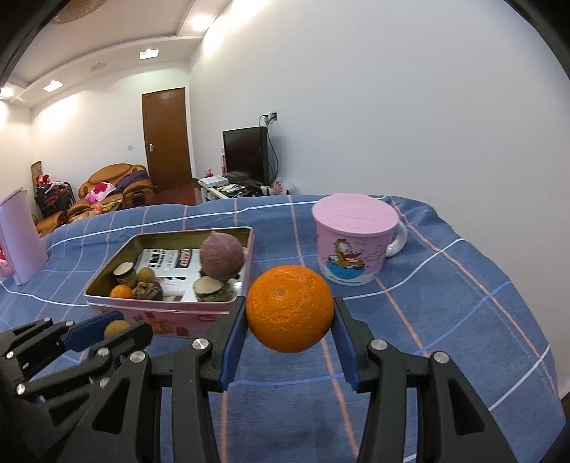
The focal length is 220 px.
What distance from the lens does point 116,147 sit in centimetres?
281.9

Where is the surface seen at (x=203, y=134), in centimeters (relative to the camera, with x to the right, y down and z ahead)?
(-135.4, -178.5, 302.3)

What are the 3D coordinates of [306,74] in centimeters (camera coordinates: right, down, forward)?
(12.2, -107.5, 106.1)

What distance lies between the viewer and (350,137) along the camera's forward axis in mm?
1007

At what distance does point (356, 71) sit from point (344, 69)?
8.0cm

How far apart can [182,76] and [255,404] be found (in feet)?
16.294

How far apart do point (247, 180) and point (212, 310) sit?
1728mm

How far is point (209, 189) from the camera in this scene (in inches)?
78.37

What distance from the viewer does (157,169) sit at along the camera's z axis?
3570 mm

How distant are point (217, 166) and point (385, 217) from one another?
116.52 inches

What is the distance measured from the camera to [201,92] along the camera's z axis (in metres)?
2.648

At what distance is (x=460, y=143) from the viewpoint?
1.846 ft

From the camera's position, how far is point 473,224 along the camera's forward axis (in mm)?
621

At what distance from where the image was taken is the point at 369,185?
39.91 inches

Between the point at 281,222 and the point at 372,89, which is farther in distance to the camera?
the point at 372,89

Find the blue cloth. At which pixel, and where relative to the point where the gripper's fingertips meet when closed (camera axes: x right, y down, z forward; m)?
(445, 302), offset (0.164, 0.023, 0.050)

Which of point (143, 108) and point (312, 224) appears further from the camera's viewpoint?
point (143, 108)

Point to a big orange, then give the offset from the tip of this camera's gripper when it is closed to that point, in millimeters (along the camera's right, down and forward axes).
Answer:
[289, 307], offset (0, -9, -36)

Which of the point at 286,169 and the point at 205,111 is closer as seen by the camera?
the point at 286,169
